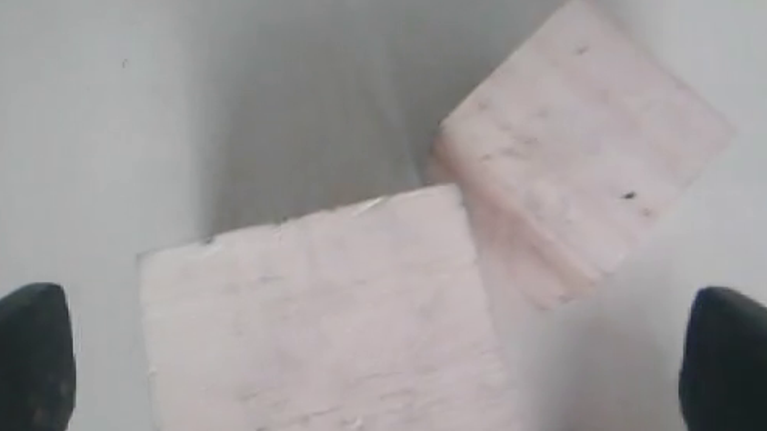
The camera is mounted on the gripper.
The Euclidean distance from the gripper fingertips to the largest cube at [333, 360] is 6.0 cm.
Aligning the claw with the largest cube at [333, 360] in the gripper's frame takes 0.9 cm left and 3.9 cm down.
